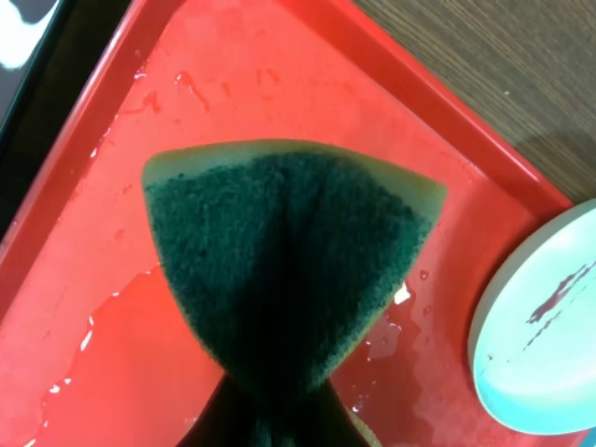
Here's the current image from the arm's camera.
Query: what is distance of the smeared pale turquoise round plate at (575, 309) to the camera
Answer in mm. Roughly is fine. Reply in plain English.
Result: The smeared pale turquoise round plate at (575, 309) sits about 281 millimeters away.
Query: What's the spatial distance between the tray at (289, 101) and the smeared pale turquoise round plate at (575, 309) in mm? Roughly is fine. Reply in plain English.
Result: Approximately 242 millimeters.
Query: Please estimate how far point (463, 212) lies from point (167, 20). Answer in mm. Roughly is fine. Reply in plain English.
Result: Estimated: 189 millimeters.
Query: Please tell me the depth of point (463, 212) as seen from the camera. Answer in mm. Roughly is fine. Reply in plain English.
Result: About 244 millimeters.
